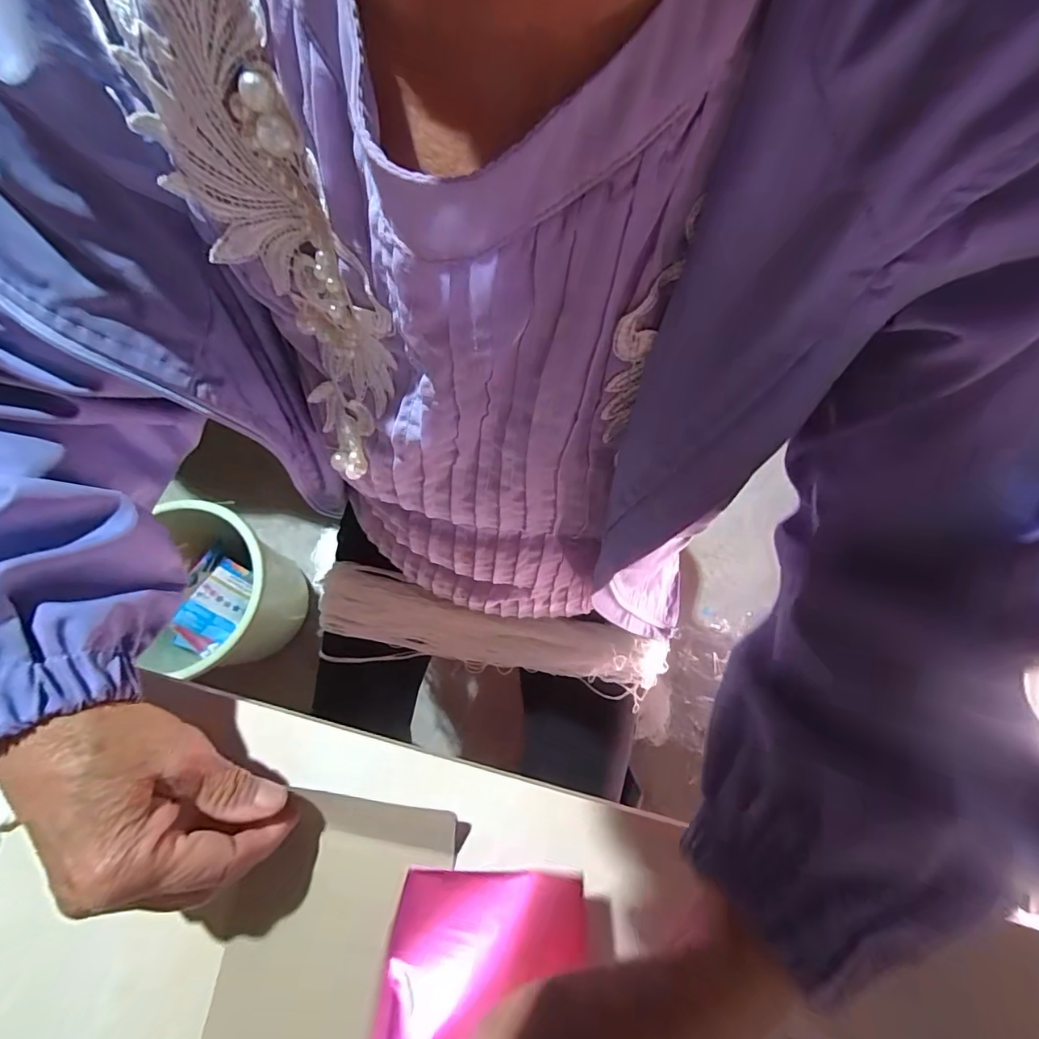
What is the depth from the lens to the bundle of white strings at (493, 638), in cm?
54.0
